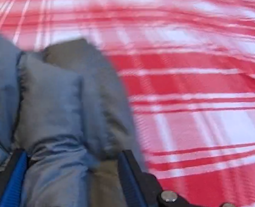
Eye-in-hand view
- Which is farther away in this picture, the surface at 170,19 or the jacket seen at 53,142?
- The surface at 170,19.
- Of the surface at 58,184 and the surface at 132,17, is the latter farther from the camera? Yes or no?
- Yes.
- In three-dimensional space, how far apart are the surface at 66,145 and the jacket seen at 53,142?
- 8 millimetres.
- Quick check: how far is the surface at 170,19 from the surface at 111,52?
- 169 millimetres.
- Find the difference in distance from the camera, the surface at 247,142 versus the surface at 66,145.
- 73 millimetres.
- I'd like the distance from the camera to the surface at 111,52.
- 270 millimetres.
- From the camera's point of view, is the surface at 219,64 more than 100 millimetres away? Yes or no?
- Yes.
